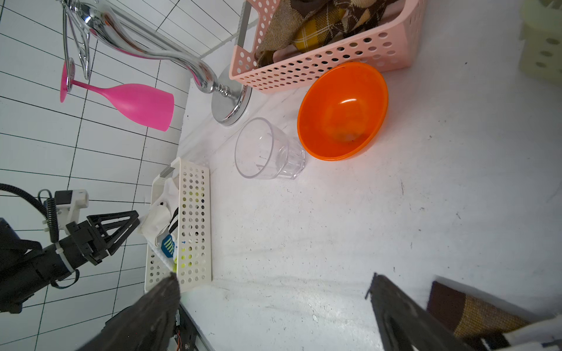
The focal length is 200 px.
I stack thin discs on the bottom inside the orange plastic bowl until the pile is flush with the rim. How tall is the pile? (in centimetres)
About 5 cm
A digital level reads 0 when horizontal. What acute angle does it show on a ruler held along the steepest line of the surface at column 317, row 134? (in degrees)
About 61 deg
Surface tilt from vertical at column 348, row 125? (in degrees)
About 79 deg
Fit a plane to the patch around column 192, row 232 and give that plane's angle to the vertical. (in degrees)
About 4 deg
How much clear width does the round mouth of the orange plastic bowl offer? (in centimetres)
About 10 cm
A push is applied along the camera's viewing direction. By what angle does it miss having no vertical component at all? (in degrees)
About 48 deg
